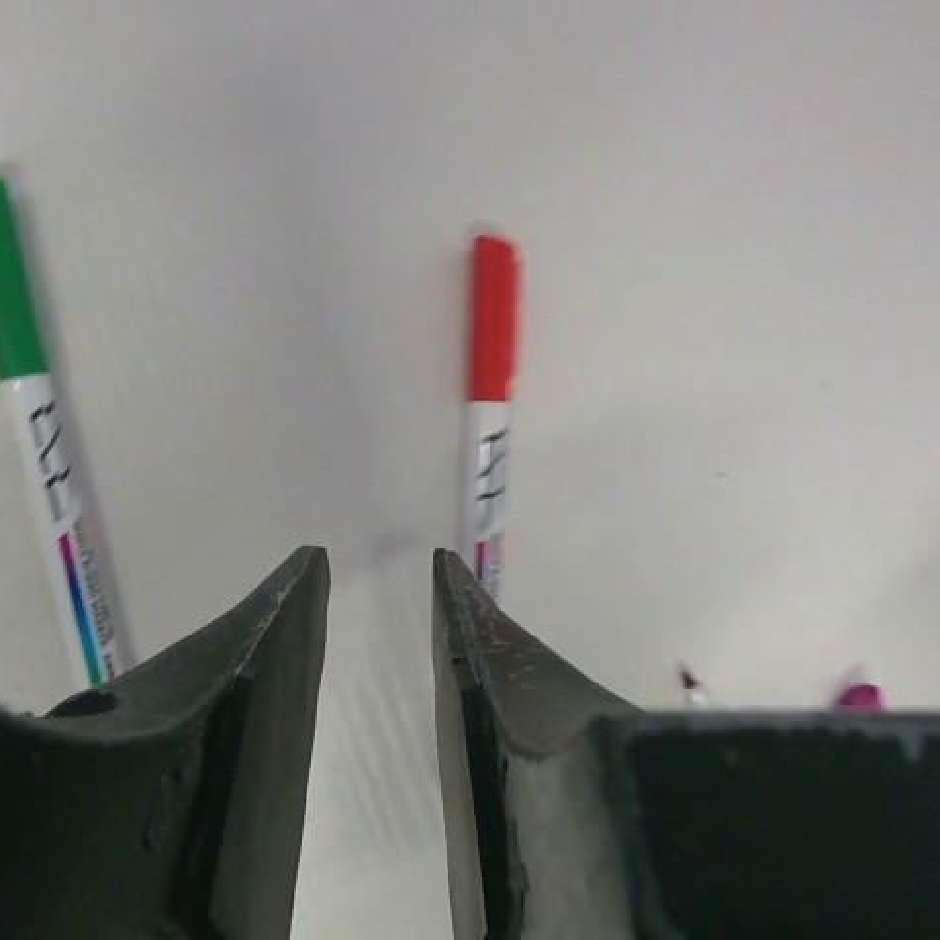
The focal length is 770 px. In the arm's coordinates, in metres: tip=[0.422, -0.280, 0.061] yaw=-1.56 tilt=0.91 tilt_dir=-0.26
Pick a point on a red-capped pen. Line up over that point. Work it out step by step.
Red-capped pen: at (496, 265)
Where the gripper would land: (355, 548)
Offset right in the image ~ 0.034 m
Offset up in the image ~ 0.072 m
Image right, in the arm's axes = (cos(yaw), sin(yaw)) = (cos(-1.56), sin(-1.56)) = (0.011, -1.000)
Image up, in the arm's axes = (-sin(yaw), cos(yaw)) = (1.000, 0.011)
Move = offset right * image right + offset up * image up = 0.034 * (0.011, -1.000) + 0.072 * (1.000, 0.011) = (0.072, -0.033) m
Goal = tip + move = (0.422, -0.280) + (0.072, -0.033) = (0.494, -0.313) m
Distance to move = sqrt(0.072**2 + (-0.033)**2) = 0.079 m
Lined up before the move (within 0.02 m)? 0.079 >= 0.02, so no
